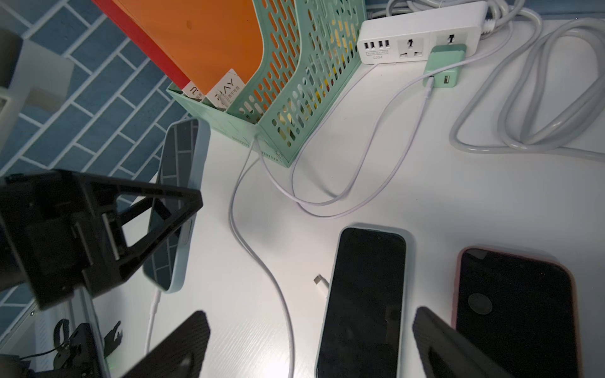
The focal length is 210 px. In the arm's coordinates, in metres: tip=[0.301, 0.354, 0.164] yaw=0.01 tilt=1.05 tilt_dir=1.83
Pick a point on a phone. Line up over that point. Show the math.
Phone: pixel (360, 344)
Where the gripper would land: (362, 326)
Offset right in the picture ≈ -0.004 m
Offset up in the picture ≈ -0.014 m
Picture right, in the arm's axes = (cos(yaw), sin(yaw)) = (cos(0.01), sin(0.01)) = (1.000, 0.010)
Picture up, in the arm's axes = (-sin(yaw), cos(yaw)) = (-0.010, 1.000)
Move = offset right · picture right + offset up · picture up = -0.004 · (1.000, 0.010) + (-0.014) · (-0.010, 1.000) = (-0.004, -0.014) m
Target = tip + move = (0.301, 0.354) + (-0.004, -0.014) = (0.297, 0.340) m
Distance to move = √((-0.004)² + (-0.014)²) = 0.015 m
Lined up before the move (within 0.02 m)? 0.015 < 0.02, so yes
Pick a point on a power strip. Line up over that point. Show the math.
Power strip: pixel (395, 38)
Where the gripper would land: (362, 326)
Offset right in the picture ≈ 0.097 m
Offset up in the picture ≈ 0.333 m
Picture right, in the arm's axes = (cos(yaw), sin(yaw)) = (cos(0.01), sin(0.01)) = (1.000, 0.010)
Picture up, in the arm's axes = (-sin(yaw), cos(yaw)) = (-0.010, 1.000)
Move = offset right · picture right + offset up · picture up = 0.097 · (1.000, 0.010) + 0.333 · (-0.010, 1.000) = (0.094, 0.334) m
Target = tip + move = (0.301, 0.354) + (0.094, 0.334) = (0.395, 0.688) m
Distance to move = √(0.094² + 0.334²) = 0.347 m
Lined up before the move (within 0.02 m)? 0.347 ≥ 0.02, so no
